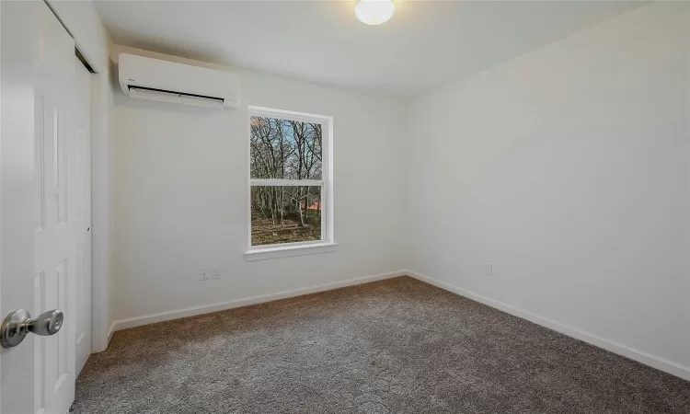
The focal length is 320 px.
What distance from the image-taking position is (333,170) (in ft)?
12.1

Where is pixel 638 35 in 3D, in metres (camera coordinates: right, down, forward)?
(1.99, -1.16, 2.14)

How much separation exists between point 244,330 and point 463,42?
298cm

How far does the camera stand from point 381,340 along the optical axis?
246 cm

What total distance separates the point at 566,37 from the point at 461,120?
114 cm

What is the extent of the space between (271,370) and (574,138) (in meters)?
2.82

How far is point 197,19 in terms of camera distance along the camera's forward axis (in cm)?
225

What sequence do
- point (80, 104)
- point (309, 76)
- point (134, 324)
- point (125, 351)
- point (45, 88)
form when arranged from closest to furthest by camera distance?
point (45, 88) → point (80, 104) → point (125, 351) → point (134, 324) → point (309, 76)

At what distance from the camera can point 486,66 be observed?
3.08 m

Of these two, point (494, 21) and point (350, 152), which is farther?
point (350, 152)

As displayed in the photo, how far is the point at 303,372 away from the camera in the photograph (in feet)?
6.68

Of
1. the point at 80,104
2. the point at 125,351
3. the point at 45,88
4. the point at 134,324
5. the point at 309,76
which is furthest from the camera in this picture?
the point at 309,76

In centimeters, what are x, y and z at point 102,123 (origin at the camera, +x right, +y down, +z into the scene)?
(-167, -57, 218)

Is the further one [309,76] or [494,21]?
[309,76]

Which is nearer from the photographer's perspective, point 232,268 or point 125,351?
point 125,351

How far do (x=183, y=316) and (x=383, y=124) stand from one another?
305cm

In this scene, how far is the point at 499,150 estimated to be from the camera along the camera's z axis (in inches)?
121

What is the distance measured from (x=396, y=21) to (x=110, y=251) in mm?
2811

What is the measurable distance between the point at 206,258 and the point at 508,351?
265 cm

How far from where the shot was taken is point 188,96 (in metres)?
2.73

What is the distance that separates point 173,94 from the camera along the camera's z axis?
2.67 m

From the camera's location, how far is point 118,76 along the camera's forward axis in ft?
8.33

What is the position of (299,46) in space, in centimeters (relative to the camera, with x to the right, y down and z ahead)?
(-38, -134, 263)
